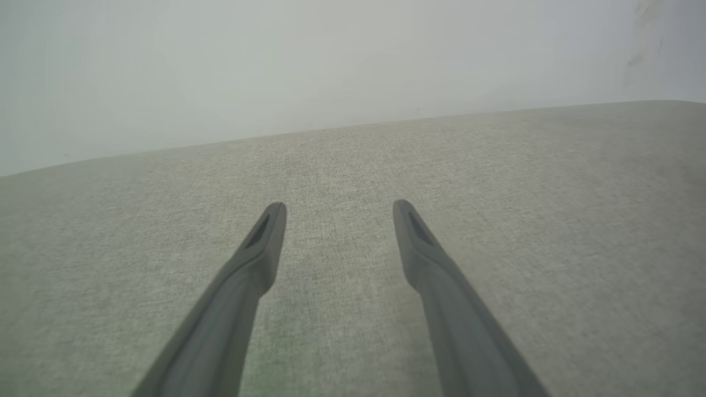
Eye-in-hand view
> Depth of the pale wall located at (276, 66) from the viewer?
about 16.7 inches
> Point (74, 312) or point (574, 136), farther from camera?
point (574, 136)
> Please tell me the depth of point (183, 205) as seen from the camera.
about 7.6 inches
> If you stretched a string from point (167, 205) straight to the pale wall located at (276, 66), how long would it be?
about 12.2 inches
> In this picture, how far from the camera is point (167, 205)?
about 7.6 inches
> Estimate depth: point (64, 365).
about 4.1 inches
